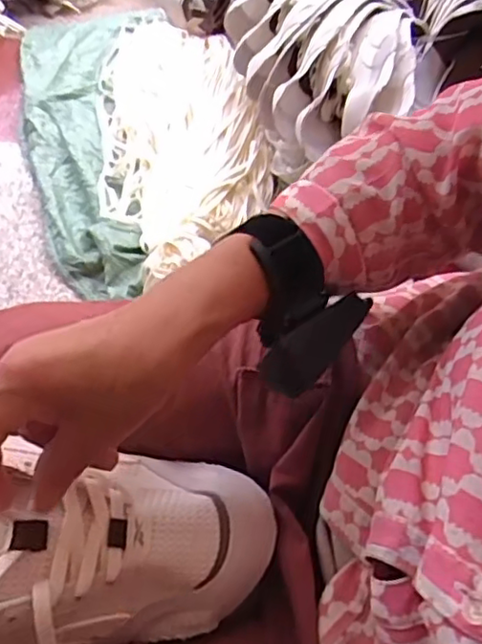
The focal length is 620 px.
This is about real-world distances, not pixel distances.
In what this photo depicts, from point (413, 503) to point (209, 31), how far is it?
36.02 inches

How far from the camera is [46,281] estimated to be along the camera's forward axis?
924 millimetres

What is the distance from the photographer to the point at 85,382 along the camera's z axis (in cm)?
29.5

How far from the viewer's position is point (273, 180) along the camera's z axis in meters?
0.93

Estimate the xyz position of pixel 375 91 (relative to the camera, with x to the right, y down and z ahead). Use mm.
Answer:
(147, -253, 659)

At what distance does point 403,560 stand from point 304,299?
0.14 m

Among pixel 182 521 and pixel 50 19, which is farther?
pixel 50 19

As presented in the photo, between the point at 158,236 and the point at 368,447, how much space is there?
1.803ft

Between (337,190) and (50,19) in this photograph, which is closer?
(337,190)

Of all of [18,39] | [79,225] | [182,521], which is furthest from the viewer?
[18,39]

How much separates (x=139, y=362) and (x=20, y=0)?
1110 mm

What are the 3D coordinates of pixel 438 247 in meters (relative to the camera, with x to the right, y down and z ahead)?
(0.124, -0.047, 0.383)

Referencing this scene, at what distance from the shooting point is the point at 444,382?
34.3 cm

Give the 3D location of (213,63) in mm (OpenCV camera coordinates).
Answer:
(-45, -427, 1001)

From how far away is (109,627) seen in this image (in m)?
0.38

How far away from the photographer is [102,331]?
0.982 ft

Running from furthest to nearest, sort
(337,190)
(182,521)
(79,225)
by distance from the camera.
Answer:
(79,225) > (182,521) > (337,190)

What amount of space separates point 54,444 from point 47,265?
2.180ft

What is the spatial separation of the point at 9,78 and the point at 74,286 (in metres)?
0.49

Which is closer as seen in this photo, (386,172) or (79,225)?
(386,172)

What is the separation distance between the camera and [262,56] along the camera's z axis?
82.0 centimetres

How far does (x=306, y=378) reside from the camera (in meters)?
0.35

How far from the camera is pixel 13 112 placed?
1040 mm
